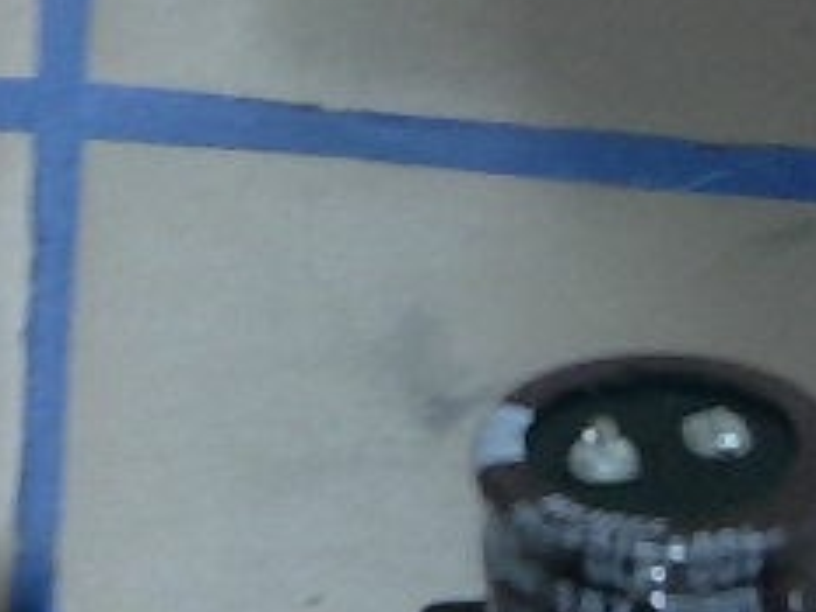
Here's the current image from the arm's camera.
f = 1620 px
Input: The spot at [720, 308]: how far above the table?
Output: 0 millimetres.
